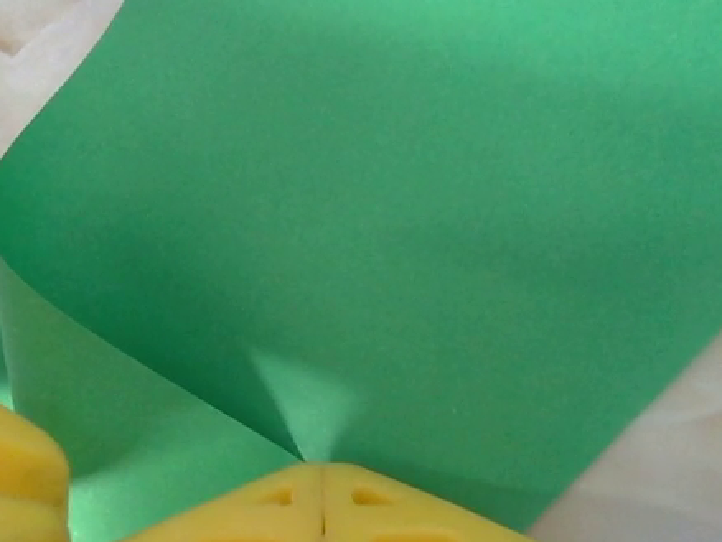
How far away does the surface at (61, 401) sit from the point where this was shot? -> About 4.2 in.
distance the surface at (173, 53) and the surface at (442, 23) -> About 1.6 in.
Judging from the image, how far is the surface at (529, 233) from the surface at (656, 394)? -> About 1.0 in.
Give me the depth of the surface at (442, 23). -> About 3.3 in.
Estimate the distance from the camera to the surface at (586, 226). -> About 3.2 in.
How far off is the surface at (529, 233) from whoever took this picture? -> About 3.2 in.
